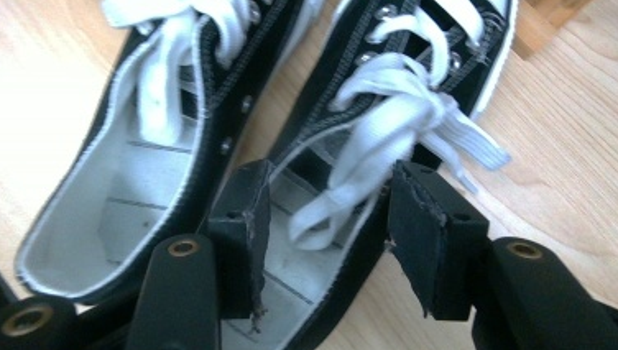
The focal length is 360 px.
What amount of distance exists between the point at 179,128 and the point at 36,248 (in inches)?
2.74

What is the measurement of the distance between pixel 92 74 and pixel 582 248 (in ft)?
0.965

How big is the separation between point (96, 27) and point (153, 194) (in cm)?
11.0

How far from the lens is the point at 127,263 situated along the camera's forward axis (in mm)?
101

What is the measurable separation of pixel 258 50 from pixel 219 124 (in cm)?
4.1

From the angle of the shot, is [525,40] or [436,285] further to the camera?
[525,40]

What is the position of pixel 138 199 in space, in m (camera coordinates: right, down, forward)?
(-0.090, 0.013, 0.185)

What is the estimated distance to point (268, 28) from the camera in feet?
0.529

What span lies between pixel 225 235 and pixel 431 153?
0.407 feet

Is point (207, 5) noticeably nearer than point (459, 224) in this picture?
No

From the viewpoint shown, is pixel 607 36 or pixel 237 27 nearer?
pixel 237 27

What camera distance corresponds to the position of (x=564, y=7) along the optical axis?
0.704 feet

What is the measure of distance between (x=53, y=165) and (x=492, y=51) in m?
0.234

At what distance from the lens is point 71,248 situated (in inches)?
5.57

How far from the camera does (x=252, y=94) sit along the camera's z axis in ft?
0.541

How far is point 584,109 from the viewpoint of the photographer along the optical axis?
0.705 feet

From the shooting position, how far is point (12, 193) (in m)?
0.187

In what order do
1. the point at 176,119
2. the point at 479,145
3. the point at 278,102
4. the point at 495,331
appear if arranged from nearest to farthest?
the point at 495,331, the point at 176,119, the point at 479,145, the point at 278,102

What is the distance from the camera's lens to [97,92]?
0.654ft

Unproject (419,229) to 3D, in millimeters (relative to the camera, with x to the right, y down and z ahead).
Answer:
(26, 13, 84)

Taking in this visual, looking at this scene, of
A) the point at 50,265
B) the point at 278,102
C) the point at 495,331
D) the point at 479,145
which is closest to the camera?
the point at 495,331

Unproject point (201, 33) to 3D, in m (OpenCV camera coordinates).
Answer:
(-0.036, -0.047, 0.118)

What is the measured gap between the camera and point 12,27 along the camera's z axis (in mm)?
204
